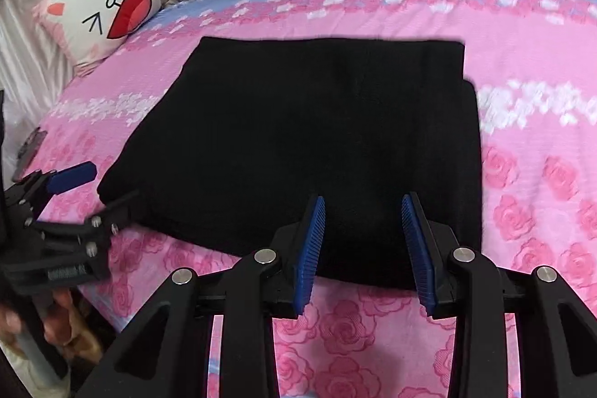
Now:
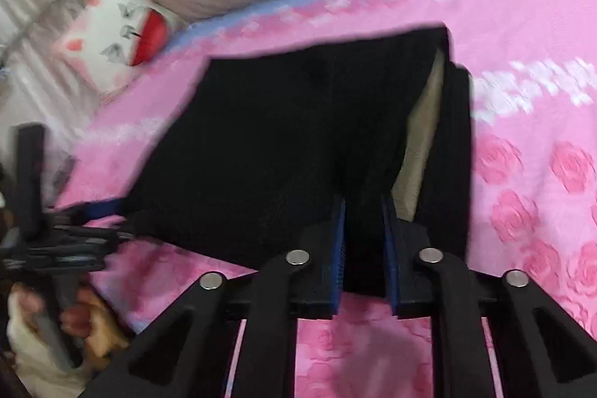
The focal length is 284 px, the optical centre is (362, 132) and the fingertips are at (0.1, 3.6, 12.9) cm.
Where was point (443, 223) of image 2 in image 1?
[458, 223]
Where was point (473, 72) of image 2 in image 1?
[476, 86]
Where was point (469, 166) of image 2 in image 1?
[481, 173]
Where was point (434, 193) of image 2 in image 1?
[449, 195]
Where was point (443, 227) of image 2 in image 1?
[458, 225]
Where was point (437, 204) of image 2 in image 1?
[451, 206]
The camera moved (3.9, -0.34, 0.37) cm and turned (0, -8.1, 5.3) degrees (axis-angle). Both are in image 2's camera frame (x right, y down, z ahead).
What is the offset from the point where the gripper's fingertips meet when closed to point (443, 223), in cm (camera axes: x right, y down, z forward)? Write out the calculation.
Same point in image 1: (458, 223)
Lens distortion: small
Without the rotation = (458, 223) rotated by (0, 8.1, -5.3) degrees = (514, 217)
Shift in x = 514 - 443 = 71 px
Pixels from centre = 514 - 362 = 152 px
Depth = (focal length · move right - pixels from centre · move ahead) / shift = (284 · 3.9 - 152 · 0.37) / 71 = (1107.6 - 56.24) / 71 = 1051.36 / 71 = 14.8 cm
Right of the camera ≈ 4.5 cm
Down from the camera ≈ 5.1 cm
Offset = (right, down, depth) - fingertips = (4.5, 5.1, 14.8) - (0.1, 3.6, 12.9) = (4.4, 1.5, 1.9) cm
Between the fingers? no
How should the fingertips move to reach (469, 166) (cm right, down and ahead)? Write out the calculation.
Same point in image 1: (481, 173)
Lens distortion: small
Without the rotation = (481, 173) rotated by (0, 8.1, -5.3) degrees = (535, 162)
Shift in x = 535 - 469 = 66 px
Pixels from centre = 535 - 362 = 173 px
Depth = (focal length · move right - pixels from centre · move ahead) / shift = (284 · 3.9 - 173 · 0.37) / 66 = (1107.6 - 64.01) / 66 = 1043.59 / 66 = 15.8 cm
Right of the camera ≈ 6.3 cm
Down from the camera ≈ 2.0 cm
Offset = (right, down, depth) - fingertips = (6.3, 2.0, 15.8) - (0.1, 3.6, 12.9) = (6.2, -1.6, 2.9) cm
Between the fingers? no
